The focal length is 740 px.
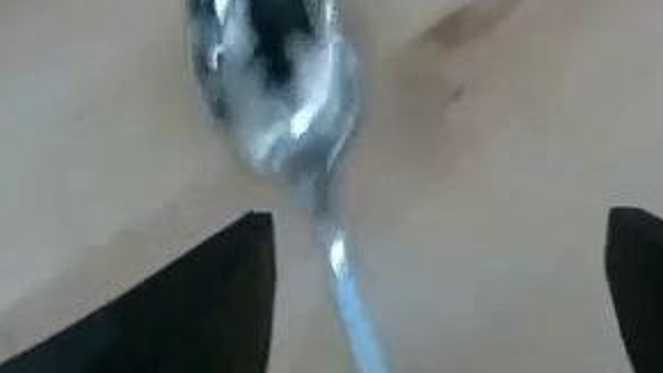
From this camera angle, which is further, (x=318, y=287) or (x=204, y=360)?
(x=318, y=287)

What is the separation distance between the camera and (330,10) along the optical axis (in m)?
0.162

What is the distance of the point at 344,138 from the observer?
164mm

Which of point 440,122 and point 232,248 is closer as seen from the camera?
point 232,248

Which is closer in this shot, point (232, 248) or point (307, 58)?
point (232, 248)

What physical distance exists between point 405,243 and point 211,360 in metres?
0.084

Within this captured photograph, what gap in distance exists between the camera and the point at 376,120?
0.166 meters

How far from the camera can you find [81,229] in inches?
6.40

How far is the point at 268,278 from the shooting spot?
10.2 cm

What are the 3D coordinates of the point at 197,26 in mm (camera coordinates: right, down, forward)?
(-29, -35, 162)

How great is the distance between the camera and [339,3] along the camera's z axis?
0.174 m

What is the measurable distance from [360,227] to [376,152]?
0.057ft

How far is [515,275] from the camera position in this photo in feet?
0.509

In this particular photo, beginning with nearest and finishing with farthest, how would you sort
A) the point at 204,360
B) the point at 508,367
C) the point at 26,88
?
1. the point at 204,360
2. the point at 508,367
3. the point at 26,88

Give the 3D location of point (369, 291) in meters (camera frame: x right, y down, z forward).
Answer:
(0.008, 0.021, 0.156)

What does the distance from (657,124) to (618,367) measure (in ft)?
0.177

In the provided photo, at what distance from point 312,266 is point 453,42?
0.061 metres

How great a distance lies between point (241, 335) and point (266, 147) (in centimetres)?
7.4

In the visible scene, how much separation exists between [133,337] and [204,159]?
0.319 feet

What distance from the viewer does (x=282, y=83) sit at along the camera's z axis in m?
0.155

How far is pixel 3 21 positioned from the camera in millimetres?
177

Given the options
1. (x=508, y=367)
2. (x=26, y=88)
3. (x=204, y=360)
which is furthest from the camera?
(x=26, y=88)

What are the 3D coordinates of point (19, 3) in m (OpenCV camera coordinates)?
(-0.075, -0.044, 0.178)
